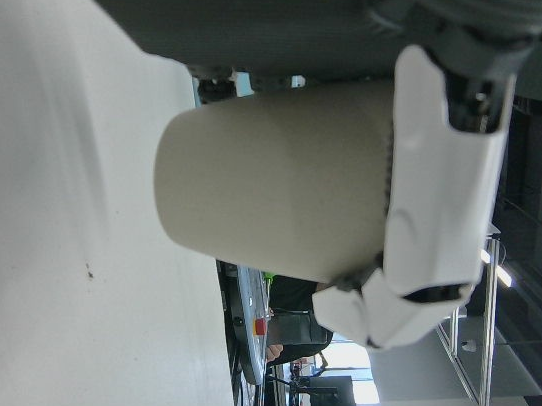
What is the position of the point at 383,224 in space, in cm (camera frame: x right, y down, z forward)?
(2.7, 0.5, 10.9)

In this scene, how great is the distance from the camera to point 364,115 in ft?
0.38

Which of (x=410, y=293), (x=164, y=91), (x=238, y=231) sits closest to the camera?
(x=410, y=293)

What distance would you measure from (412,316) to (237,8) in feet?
0.23

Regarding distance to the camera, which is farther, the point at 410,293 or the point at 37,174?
the point at 37,174

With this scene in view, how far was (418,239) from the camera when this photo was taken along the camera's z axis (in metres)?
0.09

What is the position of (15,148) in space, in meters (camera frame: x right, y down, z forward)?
(-0.110, -0.023, 0.198)

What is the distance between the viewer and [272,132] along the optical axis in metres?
0.13

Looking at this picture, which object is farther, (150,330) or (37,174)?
(150,330)

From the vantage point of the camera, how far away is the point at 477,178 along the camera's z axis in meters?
0.08

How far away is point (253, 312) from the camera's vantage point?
798 mm

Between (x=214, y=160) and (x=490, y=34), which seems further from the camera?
(x=214, y=160)

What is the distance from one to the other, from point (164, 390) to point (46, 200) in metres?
0.21

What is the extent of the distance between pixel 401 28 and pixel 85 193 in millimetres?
223

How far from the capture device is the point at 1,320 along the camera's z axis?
0.603 ft

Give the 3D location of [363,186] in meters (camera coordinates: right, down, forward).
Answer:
(0.022, -0.004, 0.110)

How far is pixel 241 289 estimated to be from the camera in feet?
2.42

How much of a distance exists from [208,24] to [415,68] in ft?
0.12

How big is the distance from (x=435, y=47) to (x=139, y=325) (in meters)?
0.30

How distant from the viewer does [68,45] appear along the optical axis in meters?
0.25

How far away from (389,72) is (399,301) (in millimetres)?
53

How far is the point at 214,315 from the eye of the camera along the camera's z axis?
568mm

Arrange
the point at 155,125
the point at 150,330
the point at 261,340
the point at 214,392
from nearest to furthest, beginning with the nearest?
the point at 150,330, the point at 155,125, the point at 214,392, the point at 261,340
